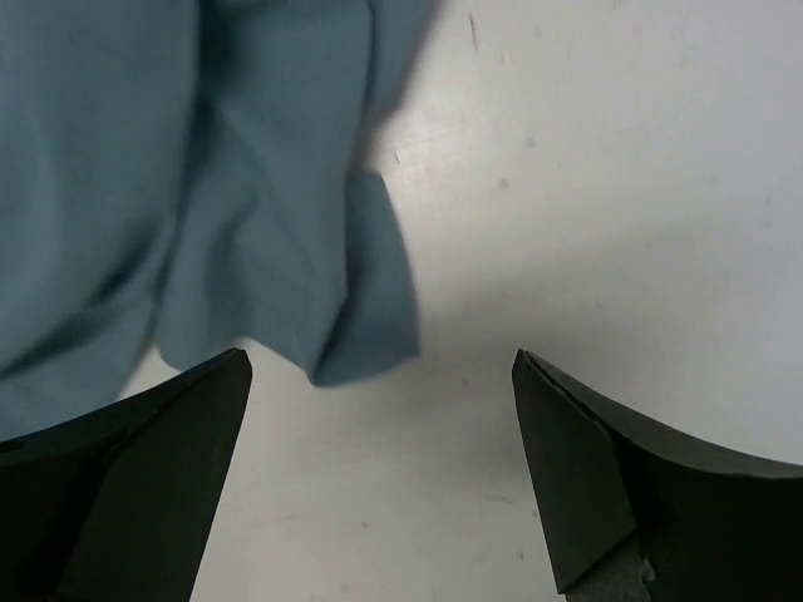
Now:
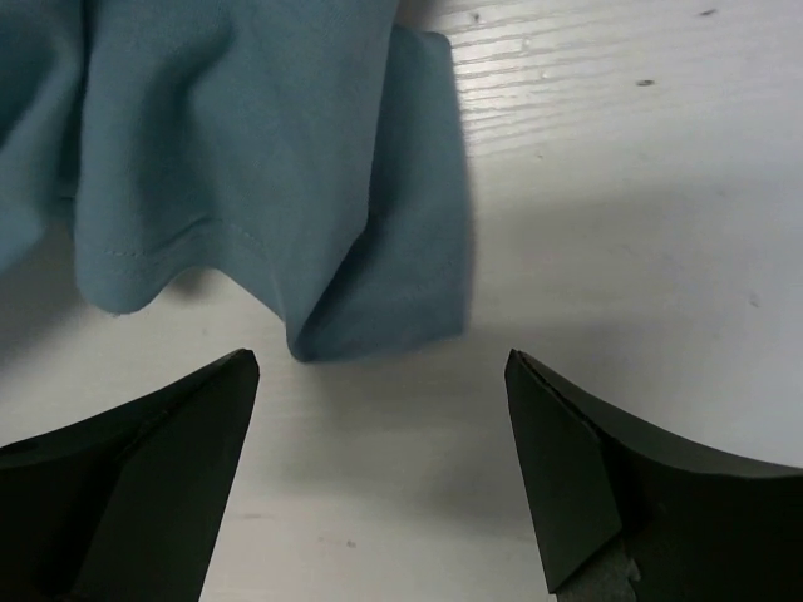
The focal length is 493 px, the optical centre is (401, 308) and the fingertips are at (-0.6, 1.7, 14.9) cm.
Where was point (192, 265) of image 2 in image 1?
[237, 338]
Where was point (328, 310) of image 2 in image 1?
[331, 352]
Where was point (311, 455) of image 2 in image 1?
[330, 458]
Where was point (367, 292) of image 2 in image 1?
[354, 336]
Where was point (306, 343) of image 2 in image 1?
[322, 374]
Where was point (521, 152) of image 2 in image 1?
[435, 236]
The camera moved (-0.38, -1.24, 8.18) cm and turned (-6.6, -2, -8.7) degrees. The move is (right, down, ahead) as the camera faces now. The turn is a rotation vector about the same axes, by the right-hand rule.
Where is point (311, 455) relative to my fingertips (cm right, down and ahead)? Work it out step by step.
Same point in image 1: (330, 458)
Lens distortion: small
Without the rotation = (330, 458) rotated by (6.6, 2, 8.7) degrees = (332, 387)
Disparity in y = 387 − 455 = -68 px
Pixels from centre = 387 − 308 = 79 px
Depth = (focal length × move down − pixels from centre × move ahead) ÷ disparity = (493 × (-1.24) − 79 × 8.18) ÷ (-68) = (-611.32 − 646.22) ÷ (-68) = -1257.54 ÷ (-68) = 18.5 cm
Right of the camera = (x − centre x) × depth ÷ focal length = (311 − 401) × 18.5 ÷ 493 = -3.4 cm
Down from the camera = (y − centre y) × depth ÷ focal length = (455 − 308) × 18.5 ÷ 493 = 5.5 cm
From the fingertips = (right, down, depth) − fingertips = (-3.4, 5.5, 18.5) − (-0.6, 1.7, 14.9) = (-2.8, 3.8, 3.6) cm
Is that point where the fingertips would close? no
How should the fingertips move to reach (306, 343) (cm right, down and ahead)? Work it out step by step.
Same point in image 1: (322, 374)
Lens distortion: small
Without the rotation = (322, 374) rotated by (6.6, 2, 8.7) degrees = (335, 306)
Disparity in y = 306 − 343 = -37 px
Pixels from centre = 306 − 308 = -2 px
Depth = (focal length × move down − pixels from centre × move ahead) ÷ disparity = (493 × (-1.24) − (-2) × 8.18) ÷ (-37) = (-611.32 − (-16.36)) ÷ (-37) = -594.96 ÷ (-37) = 16.1 cm
Right of the camera = (x − centre x) × depth ÷ focal length = (306 − 401) × 16.1 ÷ 493 = -3.1 cm
Down from the camera = (y − centre y) × depth ÷ focal length = (343 − 308) × 16.1 ÷ 493 = 1.1 cm
From the fingertips = (right, down, depth) − fingertips = (-3.1, 1.1, 16.1) − (-0.6, 1.7, 14.9) = (-2.5, -0.6, 1.2) cm
Is that point where the fingertips would close? maybe
